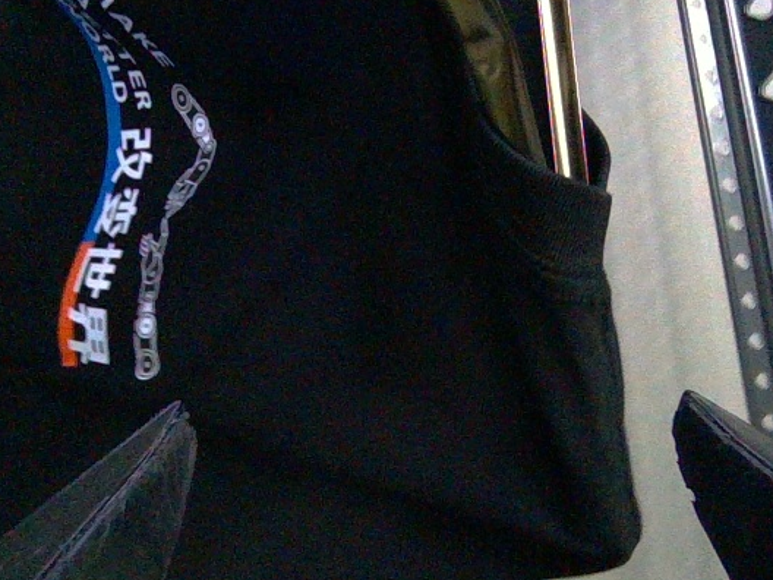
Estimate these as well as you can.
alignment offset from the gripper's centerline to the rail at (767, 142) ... 25.3 cm right, then 4.2 cm down
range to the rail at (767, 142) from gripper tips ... 39.6 cm
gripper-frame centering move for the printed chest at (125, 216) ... 13.9 cm left, then 5.4 cm down
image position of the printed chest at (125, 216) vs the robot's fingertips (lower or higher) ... higher
